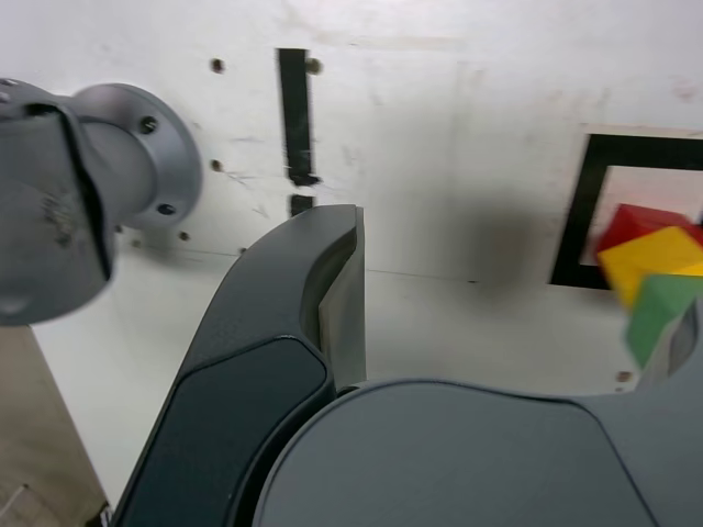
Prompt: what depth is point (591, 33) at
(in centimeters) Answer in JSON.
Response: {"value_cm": 22.6}

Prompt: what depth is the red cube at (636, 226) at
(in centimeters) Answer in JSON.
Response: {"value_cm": 24.6}

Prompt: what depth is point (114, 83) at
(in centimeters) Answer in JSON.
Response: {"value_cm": 28.9}

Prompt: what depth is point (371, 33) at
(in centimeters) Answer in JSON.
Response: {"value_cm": 24.6}

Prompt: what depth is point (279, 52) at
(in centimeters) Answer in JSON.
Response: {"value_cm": 26.0}

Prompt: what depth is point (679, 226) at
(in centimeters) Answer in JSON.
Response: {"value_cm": 24.2}

